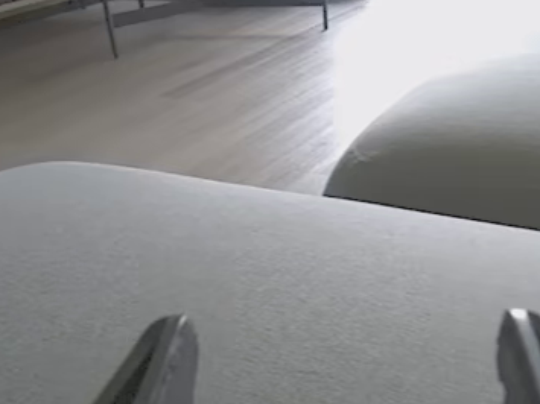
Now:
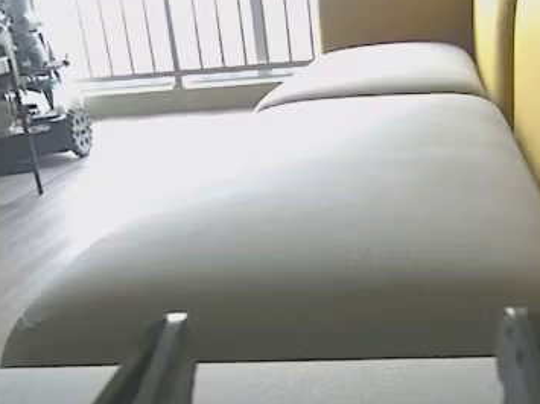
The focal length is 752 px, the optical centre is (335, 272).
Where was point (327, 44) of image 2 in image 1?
out of view
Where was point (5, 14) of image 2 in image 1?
out of view
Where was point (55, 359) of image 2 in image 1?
[383, 198]
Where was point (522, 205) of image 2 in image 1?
out of view
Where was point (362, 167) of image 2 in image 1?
out of view
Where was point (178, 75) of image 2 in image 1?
out of view
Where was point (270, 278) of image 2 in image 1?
out of view
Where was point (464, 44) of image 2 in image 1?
out of view
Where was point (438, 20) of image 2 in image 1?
out of view
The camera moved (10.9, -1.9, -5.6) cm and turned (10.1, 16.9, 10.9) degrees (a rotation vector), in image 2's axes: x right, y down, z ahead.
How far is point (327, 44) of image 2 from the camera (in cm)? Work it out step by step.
Match in image 1: out of view, so can't triangulate
Estimated depth ≈ 295.3 cm
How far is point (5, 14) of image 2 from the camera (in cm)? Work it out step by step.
Match in image 1: out of view, so can't triangulate
Estimated depth ≈ 291.0 cm
